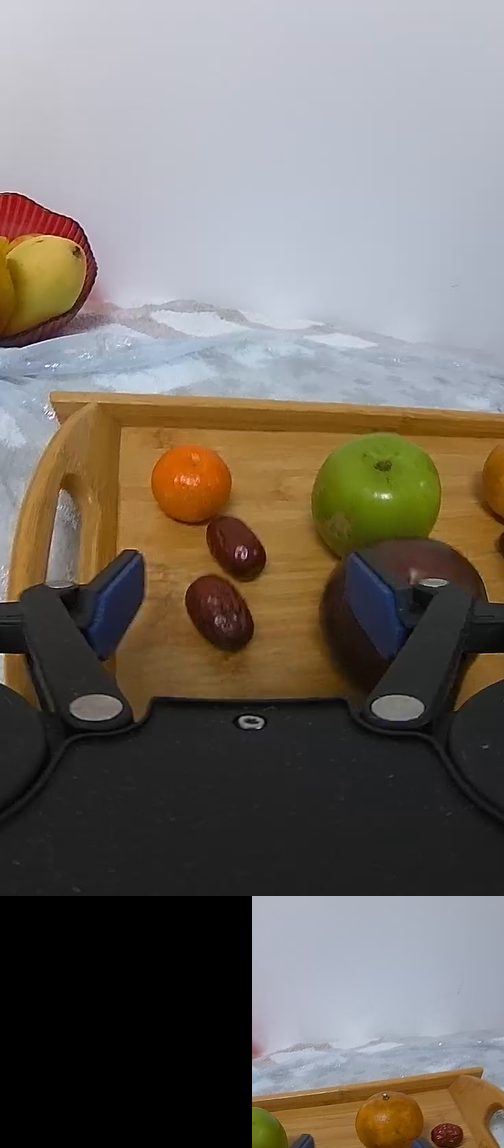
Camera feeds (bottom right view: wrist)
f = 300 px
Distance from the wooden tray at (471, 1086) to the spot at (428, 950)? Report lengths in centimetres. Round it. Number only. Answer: 40
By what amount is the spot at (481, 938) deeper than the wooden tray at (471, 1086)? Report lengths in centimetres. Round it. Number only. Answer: 33
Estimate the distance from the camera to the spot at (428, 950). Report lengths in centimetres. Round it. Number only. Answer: 62
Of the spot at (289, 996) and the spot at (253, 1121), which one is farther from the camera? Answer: spot at (289, 996)
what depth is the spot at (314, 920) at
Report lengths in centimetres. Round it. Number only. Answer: 60
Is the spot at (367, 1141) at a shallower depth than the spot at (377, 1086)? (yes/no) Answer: Yes.
